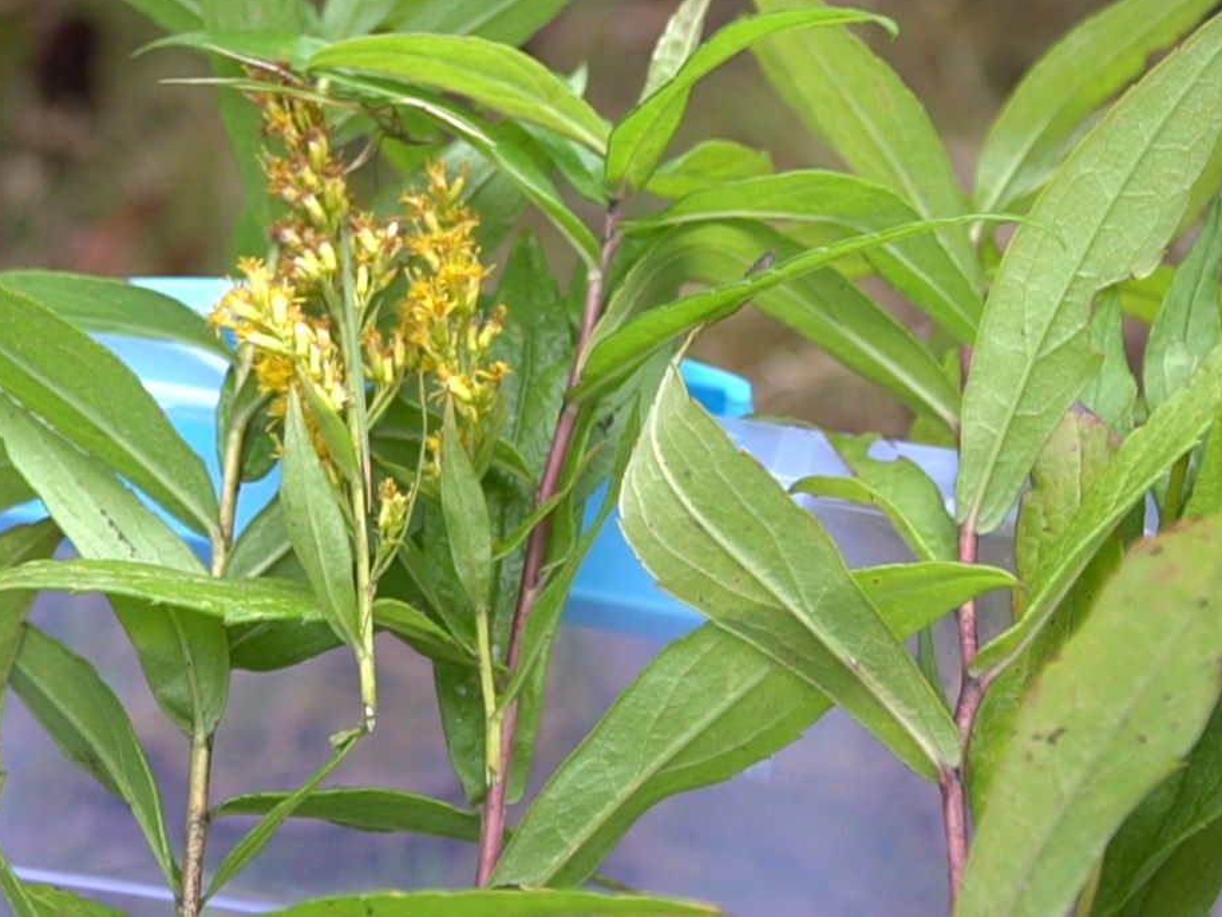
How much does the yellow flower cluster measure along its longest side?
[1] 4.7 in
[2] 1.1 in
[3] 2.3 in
[3]
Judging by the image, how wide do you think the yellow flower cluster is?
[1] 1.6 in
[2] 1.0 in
[1]
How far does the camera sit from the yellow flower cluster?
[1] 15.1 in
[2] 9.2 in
[1]
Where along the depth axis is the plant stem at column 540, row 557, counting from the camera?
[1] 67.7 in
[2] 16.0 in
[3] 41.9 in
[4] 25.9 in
[2]
